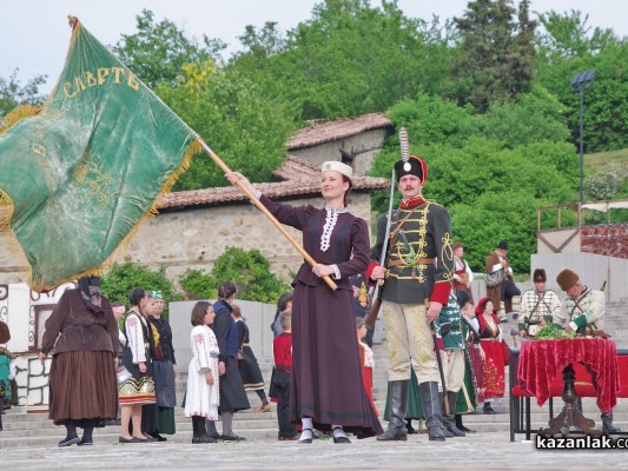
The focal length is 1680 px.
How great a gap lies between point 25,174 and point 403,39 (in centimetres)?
6161

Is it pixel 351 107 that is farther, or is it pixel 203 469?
pixel 351 107

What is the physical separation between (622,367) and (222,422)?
6.08 m

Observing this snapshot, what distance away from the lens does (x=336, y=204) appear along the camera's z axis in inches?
483

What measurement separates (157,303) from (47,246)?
3.18 metres

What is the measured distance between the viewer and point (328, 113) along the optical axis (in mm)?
65061

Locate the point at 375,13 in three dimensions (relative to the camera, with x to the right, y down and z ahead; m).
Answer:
(2.84, -10.28, 77.80)

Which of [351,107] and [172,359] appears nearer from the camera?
[172,359]

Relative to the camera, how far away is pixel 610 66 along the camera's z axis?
71.2m

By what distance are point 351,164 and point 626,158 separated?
486 inches

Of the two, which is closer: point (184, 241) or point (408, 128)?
point (184, 241)

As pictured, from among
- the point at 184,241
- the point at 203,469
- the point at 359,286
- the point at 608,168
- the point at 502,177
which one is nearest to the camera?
the point at 203,469

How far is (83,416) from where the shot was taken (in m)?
14.9

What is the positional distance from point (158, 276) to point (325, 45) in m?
39.5

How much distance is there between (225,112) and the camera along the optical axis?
158 feet

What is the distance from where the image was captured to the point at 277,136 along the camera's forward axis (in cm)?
4760

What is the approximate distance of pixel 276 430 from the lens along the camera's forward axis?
1808cm

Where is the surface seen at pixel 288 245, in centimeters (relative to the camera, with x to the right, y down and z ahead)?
(-60, 23, 3882)

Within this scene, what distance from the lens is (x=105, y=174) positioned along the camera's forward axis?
13491mm

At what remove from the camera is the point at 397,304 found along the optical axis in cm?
1286

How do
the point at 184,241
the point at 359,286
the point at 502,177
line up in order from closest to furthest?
the point at 359,286 → the point at 184,241 → the point at 502,177

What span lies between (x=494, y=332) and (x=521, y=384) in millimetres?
7043

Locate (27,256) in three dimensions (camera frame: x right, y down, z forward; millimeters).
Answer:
(-2280, 164, 13392)
